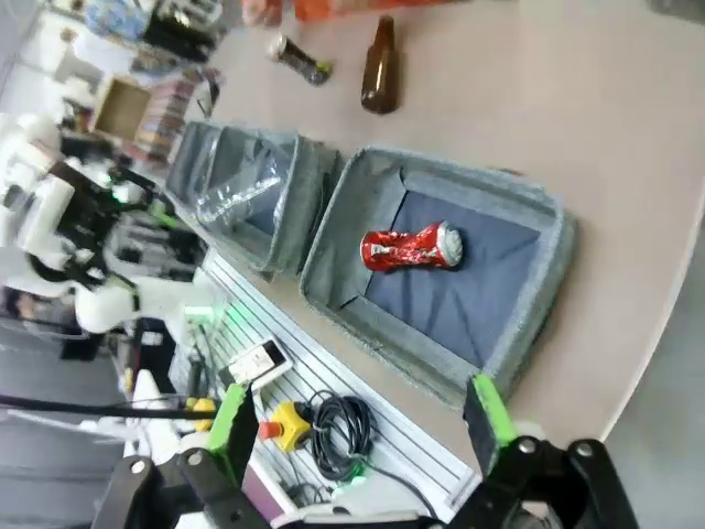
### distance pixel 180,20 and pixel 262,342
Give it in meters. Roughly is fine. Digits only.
4.44

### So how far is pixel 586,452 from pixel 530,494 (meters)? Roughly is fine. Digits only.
0.02

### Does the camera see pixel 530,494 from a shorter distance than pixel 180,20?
Yes

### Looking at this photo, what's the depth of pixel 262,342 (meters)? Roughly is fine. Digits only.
0.88

